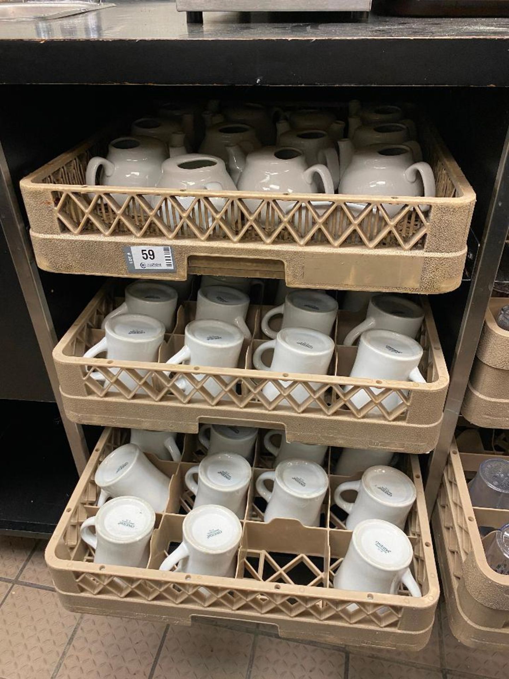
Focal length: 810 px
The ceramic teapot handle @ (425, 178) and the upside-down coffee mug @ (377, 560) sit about 0.454 m from each other.
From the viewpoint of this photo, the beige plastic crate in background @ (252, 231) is 0.940 m away.
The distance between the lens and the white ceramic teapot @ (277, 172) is 0.951 m.
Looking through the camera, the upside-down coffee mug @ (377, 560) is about 0.978 m away.
